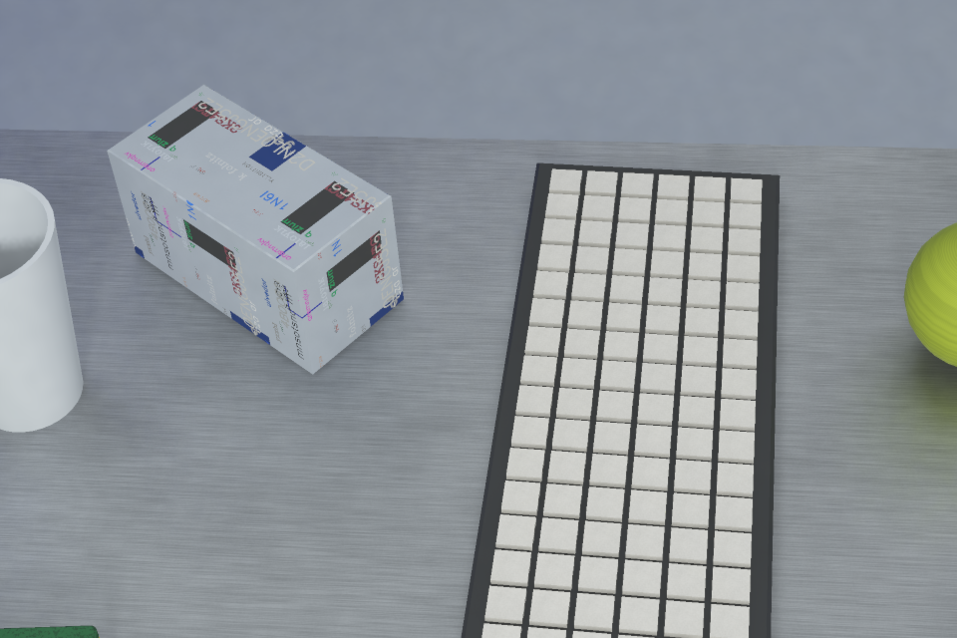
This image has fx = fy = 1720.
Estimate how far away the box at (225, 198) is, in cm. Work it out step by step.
Physical span ≈ 15.7 cm
Edges: (132, 134), (389, 311)
Span in the image = √((389 - 132)² + (311 - 134)²) = 312 px
Distance from the camera = focal length × physical span / span in the image = 1720 × 15.7 / 312 = 86.6 cm
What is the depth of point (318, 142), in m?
0.97
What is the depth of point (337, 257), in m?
0.82
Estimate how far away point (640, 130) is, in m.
2.19
